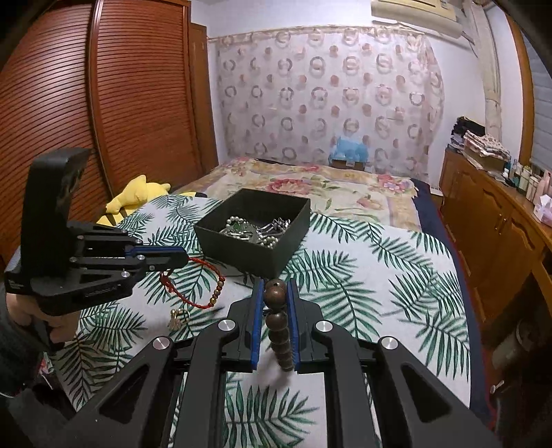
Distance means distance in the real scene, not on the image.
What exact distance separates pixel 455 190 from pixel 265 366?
1.96 meters

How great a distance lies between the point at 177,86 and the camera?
1.01m

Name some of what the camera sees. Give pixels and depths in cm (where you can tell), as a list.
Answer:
- red cord bracelet (193,291)
- small gold charm (174,319): 21.8 cm
- yellow plush toy (138,196): 68.5 cm

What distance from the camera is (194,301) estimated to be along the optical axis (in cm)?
24.7

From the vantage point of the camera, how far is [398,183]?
1.19 metres

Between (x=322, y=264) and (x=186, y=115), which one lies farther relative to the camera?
(x=186, y=115)

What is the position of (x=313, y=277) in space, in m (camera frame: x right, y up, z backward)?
(0.050, -0.058, -0.269)

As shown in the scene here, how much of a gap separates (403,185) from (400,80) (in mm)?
1113

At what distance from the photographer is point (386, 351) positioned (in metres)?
0.06

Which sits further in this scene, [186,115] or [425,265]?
[186,115]

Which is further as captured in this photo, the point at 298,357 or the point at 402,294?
the point at 402,294

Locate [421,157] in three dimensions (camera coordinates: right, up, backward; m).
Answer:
(1.396, 0.716, -1.578)

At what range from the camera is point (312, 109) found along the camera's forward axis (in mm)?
1779

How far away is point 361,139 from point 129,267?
210.1 centimetres

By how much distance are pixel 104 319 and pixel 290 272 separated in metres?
0.28

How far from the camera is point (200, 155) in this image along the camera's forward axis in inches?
55.48

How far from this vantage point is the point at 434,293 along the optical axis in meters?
0.22

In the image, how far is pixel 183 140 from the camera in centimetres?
121.2
